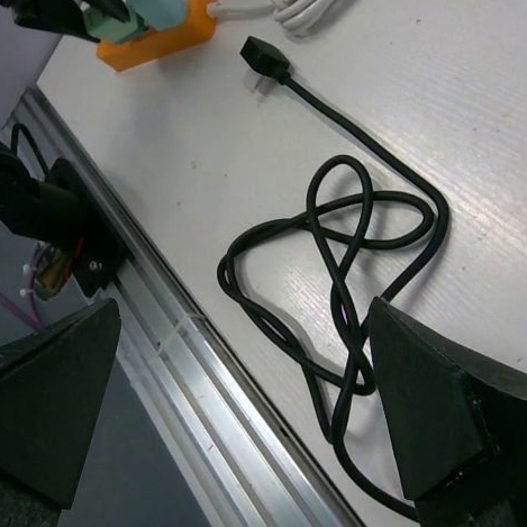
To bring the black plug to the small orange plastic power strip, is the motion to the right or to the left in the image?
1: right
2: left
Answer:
2
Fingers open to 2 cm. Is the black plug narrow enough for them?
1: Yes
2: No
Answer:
2
